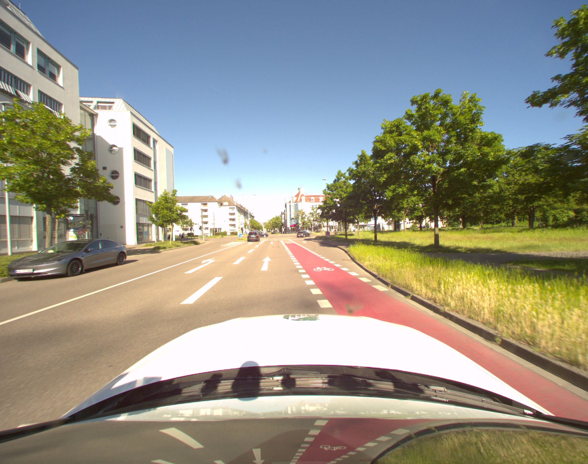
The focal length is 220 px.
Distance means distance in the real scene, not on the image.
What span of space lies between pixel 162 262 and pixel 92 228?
5.52 m

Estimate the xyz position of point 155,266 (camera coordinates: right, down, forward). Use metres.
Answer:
(-6.97, 1.73, 10.76)

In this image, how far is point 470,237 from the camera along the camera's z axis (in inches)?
744

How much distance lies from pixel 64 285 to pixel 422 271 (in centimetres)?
1097

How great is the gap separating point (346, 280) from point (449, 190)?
1015 cm

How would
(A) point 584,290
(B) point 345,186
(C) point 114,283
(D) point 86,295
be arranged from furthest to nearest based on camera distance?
(B) point 345,186
(C) point 114,283
(D) point 86,295
(A) point 584,290

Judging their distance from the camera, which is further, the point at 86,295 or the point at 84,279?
the point at 84,279

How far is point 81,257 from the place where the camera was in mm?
9098

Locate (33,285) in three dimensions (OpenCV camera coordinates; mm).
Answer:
(-8965, 1844, 7453)

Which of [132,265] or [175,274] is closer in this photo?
[175,274]

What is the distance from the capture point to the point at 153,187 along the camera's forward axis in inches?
1423

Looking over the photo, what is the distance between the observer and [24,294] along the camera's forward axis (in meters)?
6.11

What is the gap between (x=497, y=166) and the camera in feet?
34.6

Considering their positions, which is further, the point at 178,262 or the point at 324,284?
the point at 178,262

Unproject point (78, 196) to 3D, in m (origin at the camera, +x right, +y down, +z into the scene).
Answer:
(-12.97, -1.97, 12.98)

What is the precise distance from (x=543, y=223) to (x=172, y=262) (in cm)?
3223

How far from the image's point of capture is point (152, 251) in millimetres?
21586

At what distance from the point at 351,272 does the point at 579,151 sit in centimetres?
709

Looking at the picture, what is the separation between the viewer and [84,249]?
10.7 m

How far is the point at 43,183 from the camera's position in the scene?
1059 cm

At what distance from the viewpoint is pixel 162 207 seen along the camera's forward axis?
1023 inches

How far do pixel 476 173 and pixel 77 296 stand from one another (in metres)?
16.7

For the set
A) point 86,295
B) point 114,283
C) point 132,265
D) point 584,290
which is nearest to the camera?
point 584,290
